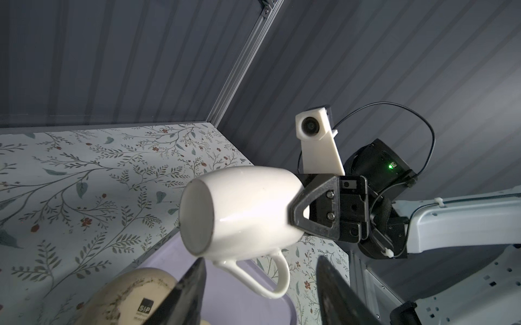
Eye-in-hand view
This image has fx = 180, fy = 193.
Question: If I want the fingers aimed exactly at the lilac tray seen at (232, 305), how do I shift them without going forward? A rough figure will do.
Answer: 2 in to the left and 10 in down.

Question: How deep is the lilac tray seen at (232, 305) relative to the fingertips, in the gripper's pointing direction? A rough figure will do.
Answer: 4 in.

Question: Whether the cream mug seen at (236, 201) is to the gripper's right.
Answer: No.

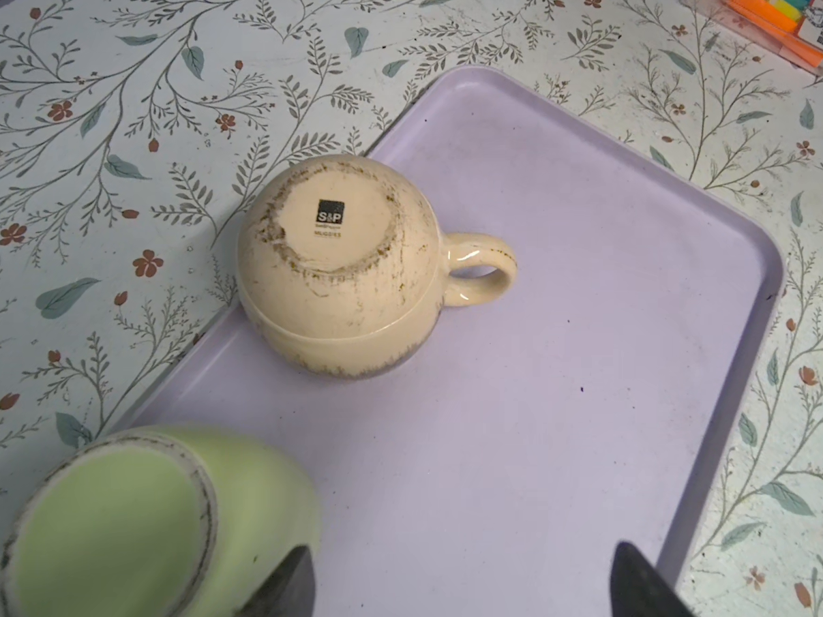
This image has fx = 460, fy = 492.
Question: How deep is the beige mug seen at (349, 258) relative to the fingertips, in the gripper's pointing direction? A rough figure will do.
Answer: 5 in.

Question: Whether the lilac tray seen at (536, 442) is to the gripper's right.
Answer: Yes.

